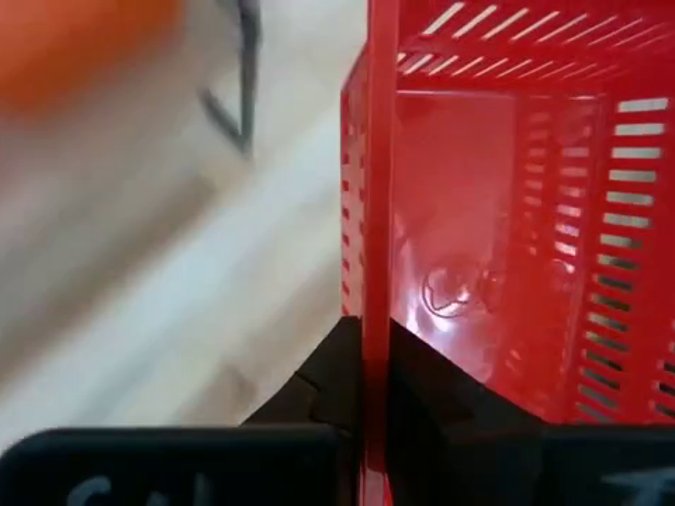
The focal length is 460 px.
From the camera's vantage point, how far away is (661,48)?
160 mm

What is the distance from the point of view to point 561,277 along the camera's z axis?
22.3cm

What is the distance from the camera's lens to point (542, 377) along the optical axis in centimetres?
22.8

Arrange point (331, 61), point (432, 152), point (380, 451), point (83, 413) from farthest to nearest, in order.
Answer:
point (331, 61), point (83, 413), point (432, 152), point (380, 451)

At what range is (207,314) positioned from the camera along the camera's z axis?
0.351 metres

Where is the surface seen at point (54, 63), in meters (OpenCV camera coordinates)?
(-0.221, -0.148, 0.346)

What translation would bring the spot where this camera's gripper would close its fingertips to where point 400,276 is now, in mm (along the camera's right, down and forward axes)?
(21, -10, 90)

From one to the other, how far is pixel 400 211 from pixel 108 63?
0.294 meters

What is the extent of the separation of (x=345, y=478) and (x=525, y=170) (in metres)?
0.199

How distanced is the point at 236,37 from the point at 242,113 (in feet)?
0.220

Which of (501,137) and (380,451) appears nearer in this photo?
(380,451)

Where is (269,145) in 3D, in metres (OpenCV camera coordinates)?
(-0.057, -0.089, 0.377)

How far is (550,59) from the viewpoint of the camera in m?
0.167

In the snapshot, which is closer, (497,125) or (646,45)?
(646,45)

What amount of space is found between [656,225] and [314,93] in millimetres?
278

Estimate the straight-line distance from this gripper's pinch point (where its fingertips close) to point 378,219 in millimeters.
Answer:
41

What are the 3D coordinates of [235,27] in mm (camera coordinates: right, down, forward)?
(-87, -191, 383)

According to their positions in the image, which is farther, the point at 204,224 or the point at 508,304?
the point at 204,224

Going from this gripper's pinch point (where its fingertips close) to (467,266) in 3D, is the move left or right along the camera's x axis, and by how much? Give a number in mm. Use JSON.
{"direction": "right", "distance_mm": 53}

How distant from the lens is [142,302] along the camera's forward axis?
1.121 feet

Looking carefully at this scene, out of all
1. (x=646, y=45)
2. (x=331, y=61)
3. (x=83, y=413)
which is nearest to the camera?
(x=646, y=45)

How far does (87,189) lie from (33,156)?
0.153 feet

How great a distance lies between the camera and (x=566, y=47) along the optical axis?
15.7 centimetres

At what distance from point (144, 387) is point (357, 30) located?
34.8 cm

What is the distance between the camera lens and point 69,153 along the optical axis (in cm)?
34.2

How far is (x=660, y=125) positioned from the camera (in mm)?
194

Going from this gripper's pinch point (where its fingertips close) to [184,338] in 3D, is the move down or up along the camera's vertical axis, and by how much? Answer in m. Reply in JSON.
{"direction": "down", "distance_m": 0.045}
